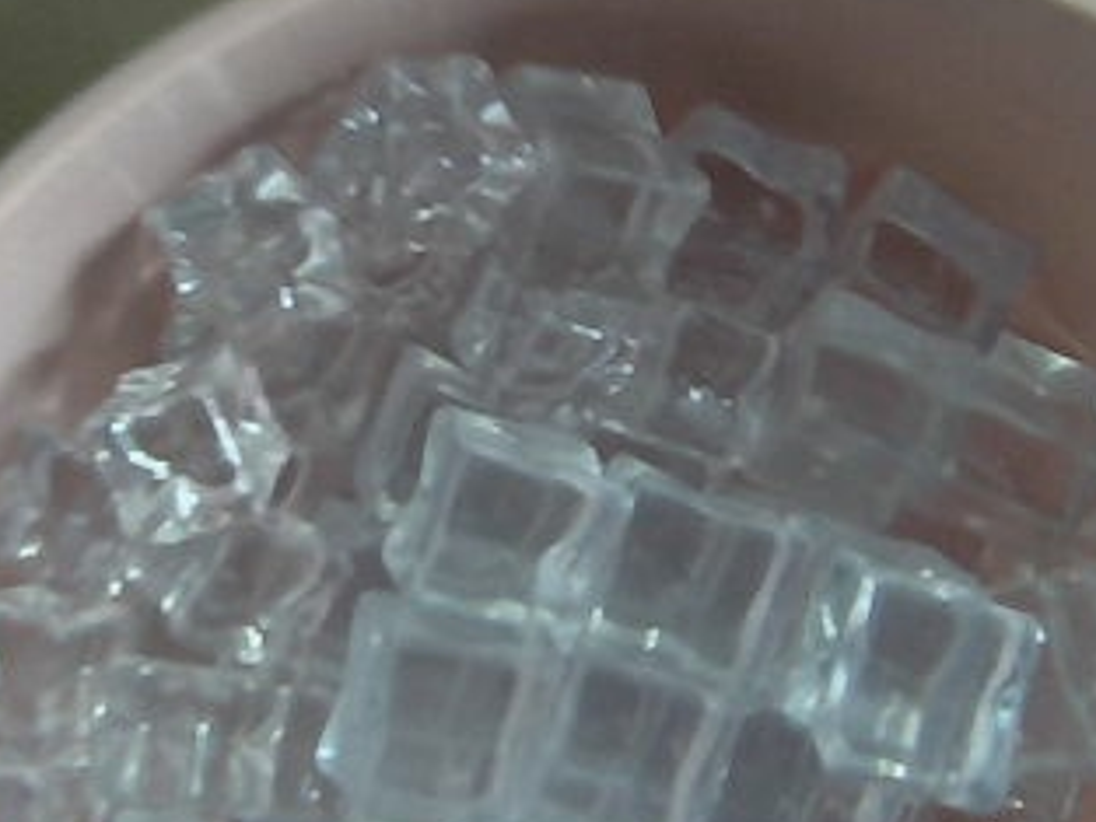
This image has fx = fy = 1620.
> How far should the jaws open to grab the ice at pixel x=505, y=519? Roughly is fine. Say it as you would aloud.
Twenty-four millimetres
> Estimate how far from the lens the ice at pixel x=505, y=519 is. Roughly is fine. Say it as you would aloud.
Two hundred three millimetres
